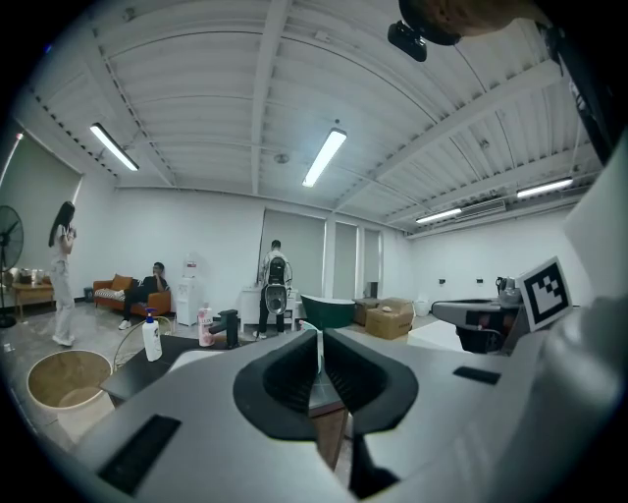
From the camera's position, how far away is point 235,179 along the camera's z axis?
8.508 feet

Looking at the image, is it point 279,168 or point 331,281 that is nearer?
point 279,168

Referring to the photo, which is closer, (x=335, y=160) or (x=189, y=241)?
(x=335, y=160)

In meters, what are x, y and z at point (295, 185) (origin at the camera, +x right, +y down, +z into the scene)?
(-0.403, -1.378, 2.854)

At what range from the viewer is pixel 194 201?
255.6 cm

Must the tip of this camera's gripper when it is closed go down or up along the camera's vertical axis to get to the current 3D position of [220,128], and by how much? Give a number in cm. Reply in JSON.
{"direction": "up", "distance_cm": 166.4}

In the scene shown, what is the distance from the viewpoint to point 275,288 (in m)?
2.051

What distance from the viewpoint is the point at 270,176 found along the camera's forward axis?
2.559 m

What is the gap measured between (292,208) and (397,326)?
128.99 inches

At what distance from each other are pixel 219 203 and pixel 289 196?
155.0cm

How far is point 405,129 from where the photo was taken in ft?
4.286

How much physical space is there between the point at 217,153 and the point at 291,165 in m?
1.242

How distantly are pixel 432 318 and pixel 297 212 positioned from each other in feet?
14.598

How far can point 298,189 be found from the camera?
299.5 centimetres

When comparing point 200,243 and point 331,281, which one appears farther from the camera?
point 331,281

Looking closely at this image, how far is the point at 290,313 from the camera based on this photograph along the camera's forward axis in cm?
263.0

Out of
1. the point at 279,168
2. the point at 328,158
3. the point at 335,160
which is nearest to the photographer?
the point at 328,158

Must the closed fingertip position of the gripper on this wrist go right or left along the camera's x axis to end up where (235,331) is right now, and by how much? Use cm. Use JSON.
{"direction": "left", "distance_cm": 39.0}

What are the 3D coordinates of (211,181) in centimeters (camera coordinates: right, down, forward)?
(-217.2, -149.1, 254.2)

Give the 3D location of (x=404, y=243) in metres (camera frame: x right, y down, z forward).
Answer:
(3.014, -0.320, 4.567)

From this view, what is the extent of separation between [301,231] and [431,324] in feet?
9.899

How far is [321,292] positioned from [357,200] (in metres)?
2.336

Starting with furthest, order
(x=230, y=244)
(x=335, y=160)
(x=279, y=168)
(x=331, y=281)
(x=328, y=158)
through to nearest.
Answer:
(x=331, y=281)
(x=230, y=244)
(x=279, y=168)
(x=335, y=160)
(x=328, y=158)

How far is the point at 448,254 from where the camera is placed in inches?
133.72

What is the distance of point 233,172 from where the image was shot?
7.774 ft

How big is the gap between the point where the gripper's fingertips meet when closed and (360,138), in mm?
2209

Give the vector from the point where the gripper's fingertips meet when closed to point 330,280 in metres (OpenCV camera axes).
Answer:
(0.340, 0.613, 3.372)
